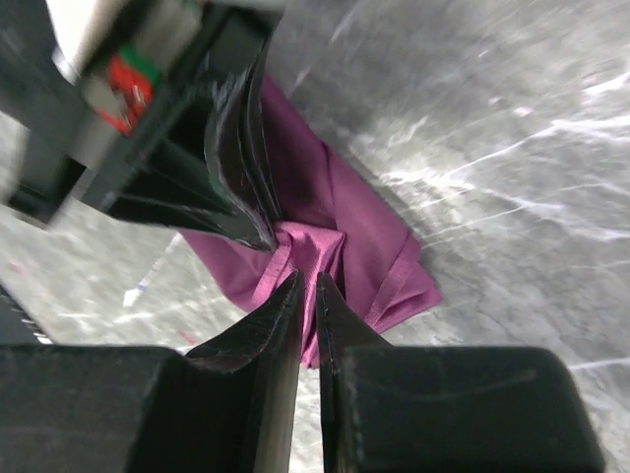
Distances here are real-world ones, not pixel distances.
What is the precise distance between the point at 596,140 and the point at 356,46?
0.10 m

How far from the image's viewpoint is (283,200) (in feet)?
0.64

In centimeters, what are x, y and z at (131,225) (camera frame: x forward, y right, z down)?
(25.0, -12.4, -0.6)

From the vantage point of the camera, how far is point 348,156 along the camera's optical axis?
0.18 meters

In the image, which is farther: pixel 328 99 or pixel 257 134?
pixel 328 99

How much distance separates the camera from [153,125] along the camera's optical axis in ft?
0.29

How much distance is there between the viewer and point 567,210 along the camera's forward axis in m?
0.16

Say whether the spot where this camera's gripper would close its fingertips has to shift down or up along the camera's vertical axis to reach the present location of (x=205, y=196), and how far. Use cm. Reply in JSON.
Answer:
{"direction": "up", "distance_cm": 3.4}

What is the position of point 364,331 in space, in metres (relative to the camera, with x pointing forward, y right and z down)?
(0.089, 0.010, 0.022)

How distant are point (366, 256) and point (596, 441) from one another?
147mm

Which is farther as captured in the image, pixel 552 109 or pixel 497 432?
pixel 552 109

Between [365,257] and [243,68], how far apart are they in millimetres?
107

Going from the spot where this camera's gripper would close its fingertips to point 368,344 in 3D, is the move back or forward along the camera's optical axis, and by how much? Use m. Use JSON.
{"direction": "back", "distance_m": 0.068}

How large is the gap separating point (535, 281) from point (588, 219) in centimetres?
3.4

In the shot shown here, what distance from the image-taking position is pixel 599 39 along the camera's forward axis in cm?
13.7

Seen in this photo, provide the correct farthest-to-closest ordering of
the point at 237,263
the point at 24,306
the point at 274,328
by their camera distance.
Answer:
the point at 24,306, the point at 237,263, the point at 274,328

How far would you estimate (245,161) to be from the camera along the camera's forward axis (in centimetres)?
14.2

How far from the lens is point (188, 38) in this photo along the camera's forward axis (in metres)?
0.08

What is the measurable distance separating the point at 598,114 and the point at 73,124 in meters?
0.17

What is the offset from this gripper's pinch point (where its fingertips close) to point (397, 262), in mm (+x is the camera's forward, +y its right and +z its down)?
(22, 38, -6)

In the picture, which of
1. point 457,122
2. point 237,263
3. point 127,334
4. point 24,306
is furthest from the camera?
point 24,306

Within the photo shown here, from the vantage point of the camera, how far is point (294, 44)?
0.18m

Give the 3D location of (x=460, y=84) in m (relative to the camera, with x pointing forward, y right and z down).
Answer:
(0.157, 0.056, -0.061)

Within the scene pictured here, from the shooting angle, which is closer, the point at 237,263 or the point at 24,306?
the point at 237,263

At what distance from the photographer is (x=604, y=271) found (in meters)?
0.16

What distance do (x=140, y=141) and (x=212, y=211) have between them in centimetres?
6.8

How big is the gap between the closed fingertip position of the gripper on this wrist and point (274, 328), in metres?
0.05
